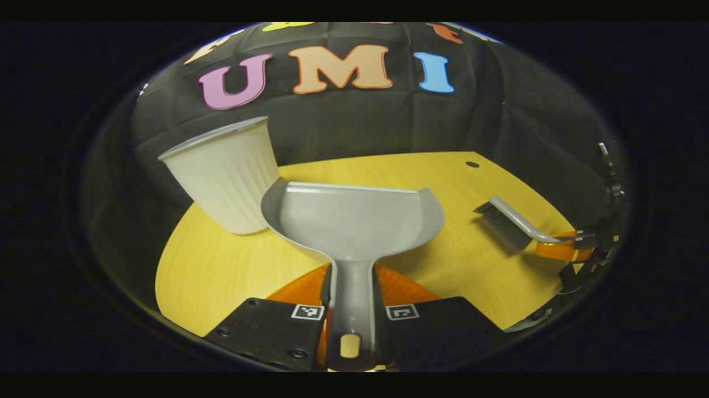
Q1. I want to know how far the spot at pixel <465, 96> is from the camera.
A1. 53.9 centimeters.

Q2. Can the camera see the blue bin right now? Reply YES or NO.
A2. NO.

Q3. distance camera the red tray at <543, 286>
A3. Not visible.

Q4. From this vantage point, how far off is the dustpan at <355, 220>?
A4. 21.1 centimeters.

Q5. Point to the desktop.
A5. <446, 266>

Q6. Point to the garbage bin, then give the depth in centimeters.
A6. <226, 174>, 22.4 centimeters

